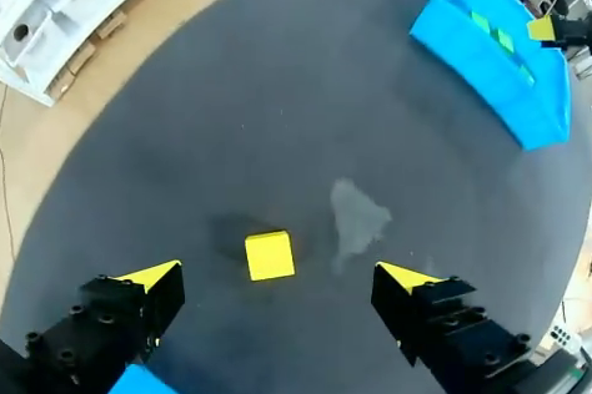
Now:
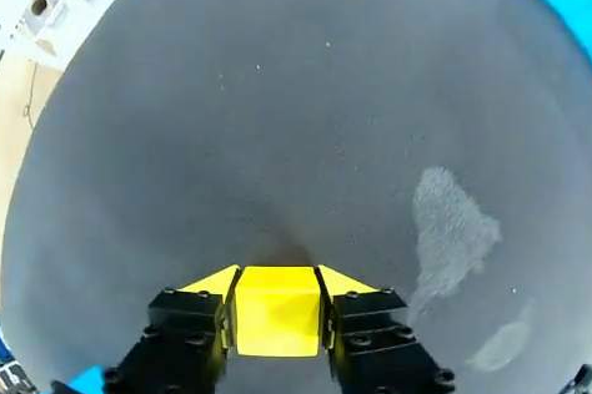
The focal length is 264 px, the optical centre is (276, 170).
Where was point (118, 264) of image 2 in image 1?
[150, 250]
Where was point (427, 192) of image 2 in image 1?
[338, 193]
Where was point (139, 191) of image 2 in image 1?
[170, 200]
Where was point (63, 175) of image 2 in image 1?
[102, 191]
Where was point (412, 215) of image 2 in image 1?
[330, 206]
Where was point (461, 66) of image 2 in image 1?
[361, 122]
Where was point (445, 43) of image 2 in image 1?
[351, 108]
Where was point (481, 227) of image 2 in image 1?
[377, 213]
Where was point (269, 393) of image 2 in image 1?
[256, 333]
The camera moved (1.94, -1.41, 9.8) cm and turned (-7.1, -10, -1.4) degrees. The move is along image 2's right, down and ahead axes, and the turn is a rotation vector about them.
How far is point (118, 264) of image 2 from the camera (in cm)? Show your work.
Same point in image 1: (150, 250)
Lens distortion: too large to triangulate
Depth by eye: about 12.6 cm
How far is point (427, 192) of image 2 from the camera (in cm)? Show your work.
Same point in image 1: (338, 193)
Lens distortion: too large to triangulate
Depth by eye: about 10.4 cm
